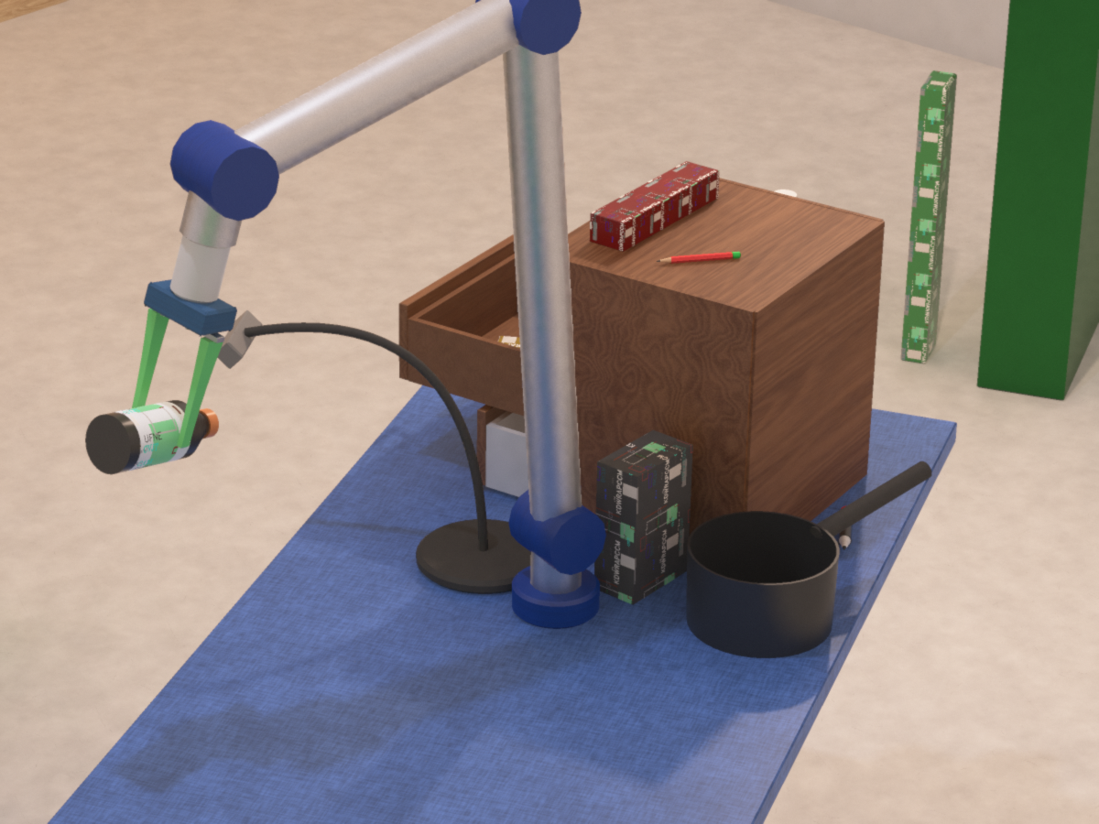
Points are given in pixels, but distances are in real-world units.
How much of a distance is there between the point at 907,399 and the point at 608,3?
215.1 cm

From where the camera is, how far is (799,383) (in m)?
3.775

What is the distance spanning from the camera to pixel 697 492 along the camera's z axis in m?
3.766

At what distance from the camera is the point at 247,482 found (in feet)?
18.260

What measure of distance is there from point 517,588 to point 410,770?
34.3 cm

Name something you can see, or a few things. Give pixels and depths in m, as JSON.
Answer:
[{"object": "box", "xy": [654, 206], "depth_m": 3.798}, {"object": "pencil", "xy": [701, 257], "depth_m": 3.745}]

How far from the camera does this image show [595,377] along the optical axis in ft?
12.413

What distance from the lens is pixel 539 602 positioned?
365.5 cm

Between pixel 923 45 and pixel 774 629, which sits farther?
pixel 923 45

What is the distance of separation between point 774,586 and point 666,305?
1.149 ft

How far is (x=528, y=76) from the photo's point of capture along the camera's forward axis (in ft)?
11.030

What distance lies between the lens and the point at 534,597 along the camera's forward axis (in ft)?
12.010

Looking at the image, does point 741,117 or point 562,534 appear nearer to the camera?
point 562,534

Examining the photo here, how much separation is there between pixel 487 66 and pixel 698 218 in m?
3.561

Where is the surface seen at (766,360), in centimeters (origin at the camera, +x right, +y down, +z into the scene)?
(24.4, -5.8, 368.0)

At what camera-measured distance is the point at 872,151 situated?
6.952 metres

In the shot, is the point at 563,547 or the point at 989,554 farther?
the point at 989,554

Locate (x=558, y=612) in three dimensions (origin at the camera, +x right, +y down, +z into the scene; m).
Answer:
(0.010, 0.225, 3.655)
